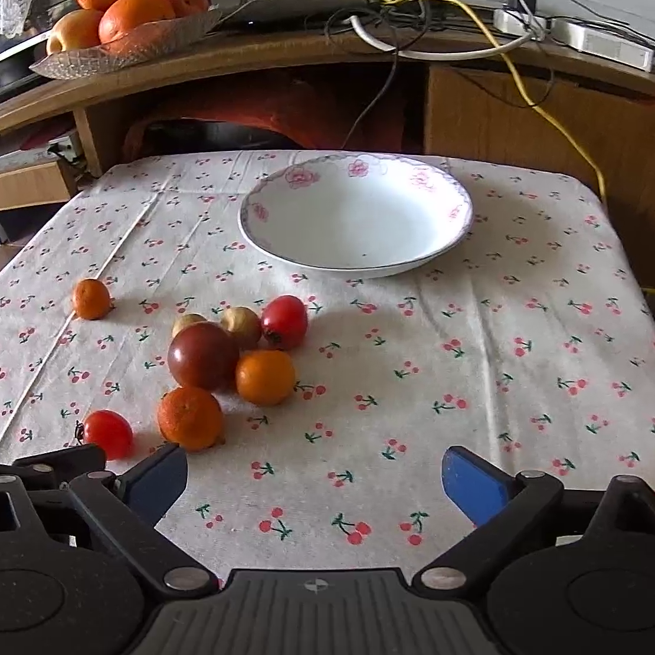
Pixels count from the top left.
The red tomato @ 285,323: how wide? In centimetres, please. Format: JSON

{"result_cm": 2.8}

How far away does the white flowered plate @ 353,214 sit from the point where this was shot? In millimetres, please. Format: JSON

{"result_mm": 364}

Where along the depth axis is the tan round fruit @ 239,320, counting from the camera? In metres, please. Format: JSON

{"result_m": 0.265}

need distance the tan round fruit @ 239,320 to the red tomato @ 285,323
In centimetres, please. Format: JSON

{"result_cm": 2.9}

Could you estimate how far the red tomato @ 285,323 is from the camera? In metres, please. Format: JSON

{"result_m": 0.261}

